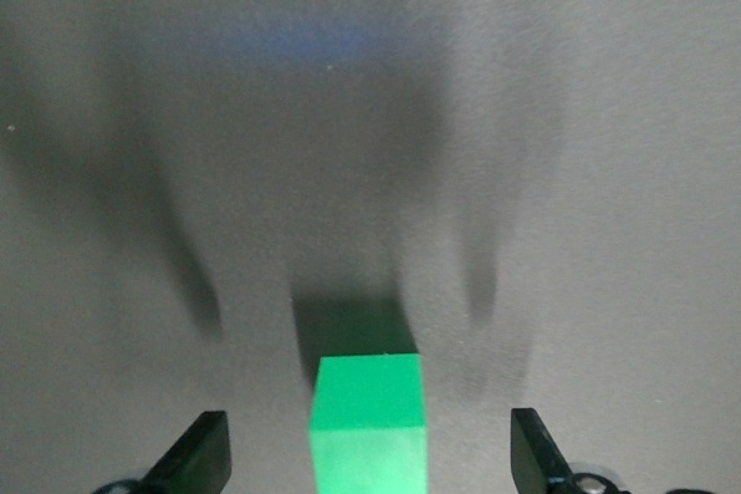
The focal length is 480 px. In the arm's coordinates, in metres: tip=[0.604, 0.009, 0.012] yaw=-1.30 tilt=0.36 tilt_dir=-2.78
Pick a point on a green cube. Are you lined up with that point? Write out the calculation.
Green cube: pixel (368, 434)
Going straight down, the gripper lands at: (371, 441)
Error right in the image ≈ 0.000 m
Error up in the image ≈ 0.023 m
Image right, in the arm's axes = (cos(yaw), sin(yaw)) = (cos(-1.30), sin(-1.30)) = (0.267, -0.964)
Image up, in the arm's axes = (-sin(yaw), cos(yaw)) = (0.964, 0.267)
Move = error right × image right + error up × image up = 0.000 × (0.267, -0.964) + 0.023 × (0.964, 0.267) = (0.022, 0.006) m
New position = tip + move = (0.604, 0.009) + (0.022, 0.006) = (0.626, 0.015) m
Length of the move = √(0.022² + 0.006²) = 0.023 m
Lined up (within 0.02 m)? 0.023 ≥ 0.02, so no
